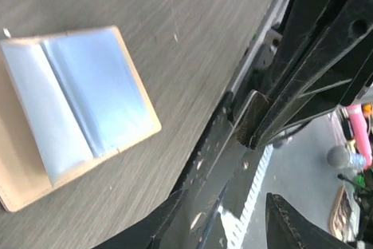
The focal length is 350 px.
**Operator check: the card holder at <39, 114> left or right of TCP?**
Pretty sure it's left.

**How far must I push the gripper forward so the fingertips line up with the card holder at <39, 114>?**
Still 8.8 cm.

